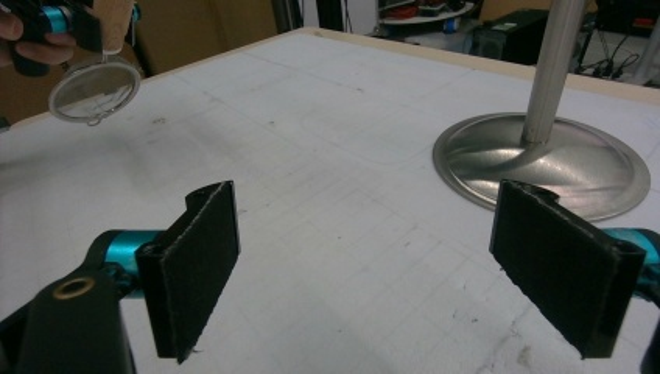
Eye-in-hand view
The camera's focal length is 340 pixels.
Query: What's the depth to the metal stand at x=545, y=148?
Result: 25.7 cm
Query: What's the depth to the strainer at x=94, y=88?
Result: 26.2 cm
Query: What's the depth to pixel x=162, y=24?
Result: 160.7 cm
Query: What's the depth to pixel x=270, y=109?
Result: 40.5 cm
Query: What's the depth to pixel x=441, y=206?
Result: 24.1 cm
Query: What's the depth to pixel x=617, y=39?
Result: 213.7 cm
